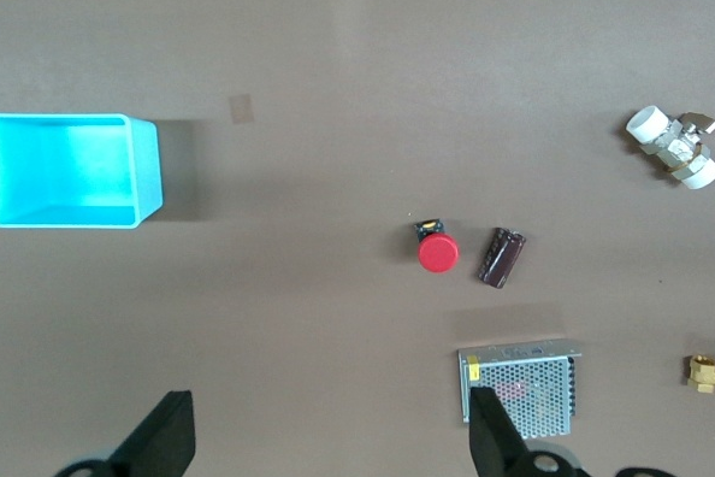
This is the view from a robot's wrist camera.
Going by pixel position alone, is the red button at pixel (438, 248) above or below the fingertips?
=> above
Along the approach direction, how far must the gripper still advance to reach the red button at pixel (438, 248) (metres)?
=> 0.271m
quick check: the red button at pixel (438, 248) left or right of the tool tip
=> right
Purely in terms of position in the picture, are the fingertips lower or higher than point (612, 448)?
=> higher
